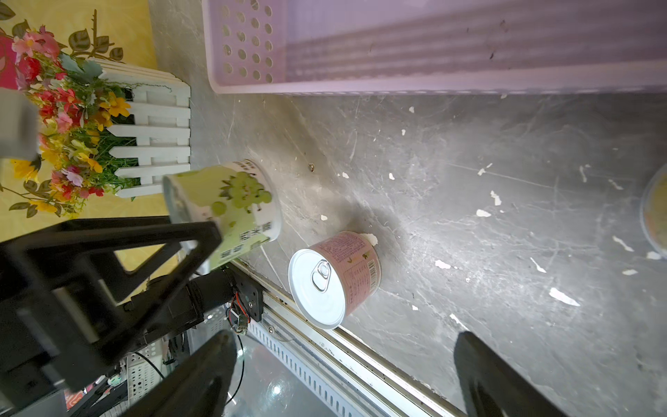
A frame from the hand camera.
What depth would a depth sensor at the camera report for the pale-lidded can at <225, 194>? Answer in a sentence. Measured from the camera, the pale-lidded can at <225, 194> is 6.7 in away.
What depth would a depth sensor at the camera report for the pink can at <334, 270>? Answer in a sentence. Measured from the camera, the pink can at <334, 270> is 8.1 in away.
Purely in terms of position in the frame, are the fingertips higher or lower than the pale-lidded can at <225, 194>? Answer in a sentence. In the frame, the fingertips appear lower than the pale-lidded can at <225, 194>.
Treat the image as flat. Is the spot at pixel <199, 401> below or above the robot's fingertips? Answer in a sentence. In the image, the spot at pixel <199, 401> is below the robot's fingertips.
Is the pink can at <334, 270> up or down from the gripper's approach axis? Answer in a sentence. For pointing at the pink can at <334, 270>, the required vertical shift in the tool frame is down.
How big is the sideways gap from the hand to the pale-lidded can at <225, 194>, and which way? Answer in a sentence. The lateral offset of the pale-lidded can at <225, 194> from the gripper fingertips is 3.3 in left.
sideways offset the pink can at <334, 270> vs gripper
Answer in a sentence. For the fingers to line up with the pink can at <334, 270>, the hand should shift 0.2 in left.
